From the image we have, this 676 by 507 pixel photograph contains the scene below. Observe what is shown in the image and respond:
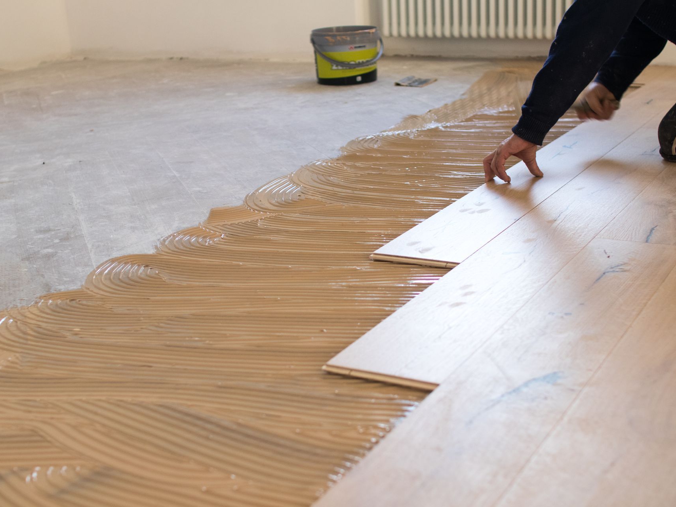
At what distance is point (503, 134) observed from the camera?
271 cm

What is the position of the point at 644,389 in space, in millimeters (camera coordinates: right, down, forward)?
(444, 197, 998)

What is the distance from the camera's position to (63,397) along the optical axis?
118 centimetres

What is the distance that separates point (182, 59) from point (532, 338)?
16.6 ft

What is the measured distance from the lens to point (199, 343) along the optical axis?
4.33ft

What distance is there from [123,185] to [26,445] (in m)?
1.48

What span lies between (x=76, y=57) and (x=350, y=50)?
3138mm

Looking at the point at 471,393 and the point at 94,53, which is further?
the point at 94,53

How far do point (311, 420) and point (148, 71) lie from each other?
4608 mm

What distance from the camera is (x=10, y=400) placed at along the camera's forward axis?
119 cm

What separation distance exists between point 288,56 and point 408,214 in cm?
370

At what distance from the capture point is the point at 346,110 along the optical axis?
3435 millimetres

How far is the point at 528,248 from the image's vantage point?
1.53 meters

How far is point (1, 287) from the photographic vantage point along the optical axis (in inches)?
64.6

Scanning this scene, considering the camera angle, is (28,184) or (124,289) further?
(28,184)

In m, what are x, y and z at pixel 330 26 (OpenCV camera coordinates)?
(-0.05, -1.64, 5.02)

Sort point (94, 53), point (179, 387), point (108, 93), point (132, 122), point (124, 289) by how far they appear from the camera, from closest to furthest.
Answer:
point (179, 387) < point (124, 289) < point (132, 122) < point (108, 93) < point (94, 53)

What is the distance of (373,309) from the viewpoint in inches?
54.6

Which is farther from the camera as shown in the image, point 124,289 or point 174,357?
point 124,289

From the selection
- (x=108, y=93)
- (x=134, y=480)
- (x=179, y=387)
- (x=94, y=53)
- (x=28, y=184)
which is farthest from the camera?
(x=94, y=53)

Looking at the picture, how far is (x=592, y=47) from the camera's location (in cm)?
171

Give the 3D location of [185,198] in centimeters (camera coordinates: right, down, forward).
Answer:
(-49, -17, 222)

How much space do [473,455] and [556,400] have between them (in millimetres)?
174
